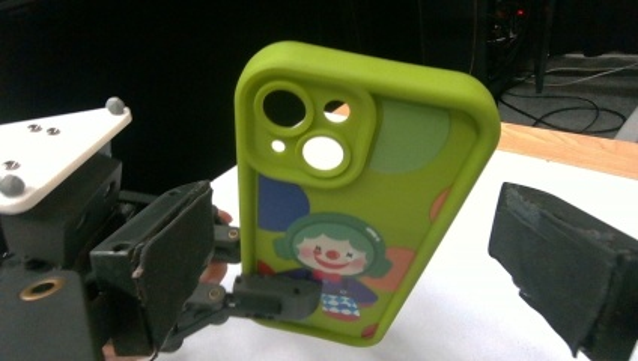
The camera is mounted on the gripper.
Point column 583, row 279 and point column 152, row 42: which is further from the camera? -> Point column 152, row 42
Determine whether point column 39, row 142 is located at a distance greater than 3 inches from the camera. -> Yep
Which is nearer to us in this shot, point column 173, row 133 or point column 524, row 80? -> Point column 173, row 133
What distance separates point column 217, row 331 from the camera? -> 12.2 inches
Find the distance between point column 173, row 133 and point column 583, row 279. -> 43.3 inches
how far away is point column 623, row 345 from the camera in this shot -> 2.4 inches
